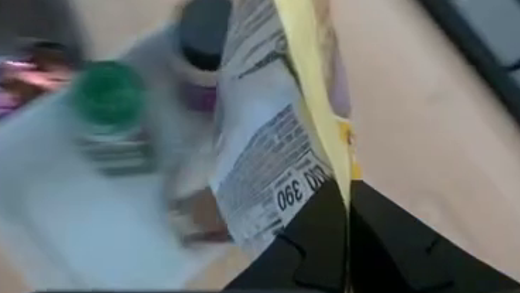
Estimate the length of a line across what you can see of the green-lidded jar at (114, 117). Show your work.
Real size ≈ 3.6 cm
Endpoints: (78, 123), (146, 113)
Apparent size = √((146 − 78)² + (123 − 113)²) = 69 px
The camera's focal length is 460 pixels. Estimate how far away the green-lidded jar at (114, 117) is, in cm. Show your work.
Distance = focal length × real size / apparent size = 460 × 3.6 / 69 = 24.0 cm
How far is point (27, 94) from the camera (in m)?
0.315
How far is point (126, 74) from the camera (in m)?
0.257
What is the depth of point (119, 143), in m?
0.267
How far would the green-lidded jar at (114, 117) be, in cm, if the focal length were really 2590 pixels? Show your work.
Distance = focal length × real size / apparent size = 2590 × 3.6 / 69 = 135.1 cm
